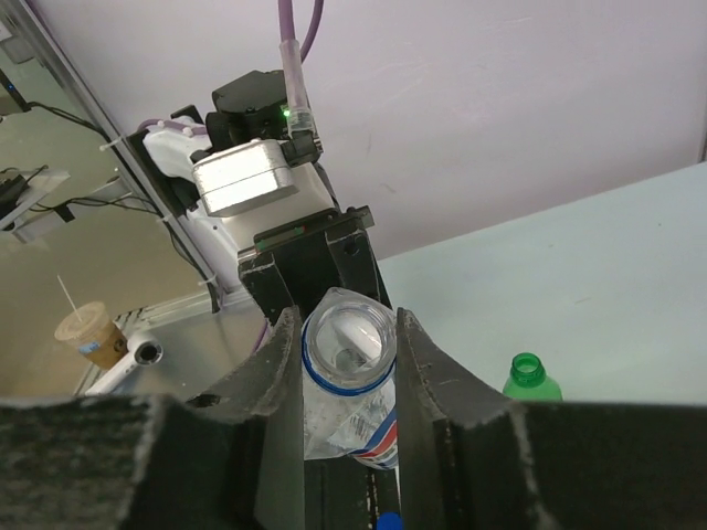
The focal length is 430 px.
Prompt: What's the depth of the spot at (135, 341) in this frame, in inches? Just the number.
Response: 32.8

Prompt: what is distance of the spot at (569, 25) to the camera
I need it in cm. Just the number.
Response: 68.7

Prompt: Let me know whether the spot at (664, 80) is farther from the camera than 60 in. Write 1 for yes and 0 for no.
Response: 0

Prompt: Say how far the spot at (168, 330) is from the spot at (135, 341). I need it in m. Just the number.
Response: 0.094

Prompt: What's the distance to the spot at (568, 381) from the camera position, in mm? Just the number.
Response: 545

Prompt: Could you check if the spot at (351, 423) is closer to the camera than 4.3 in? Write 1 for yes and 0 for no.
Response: 0

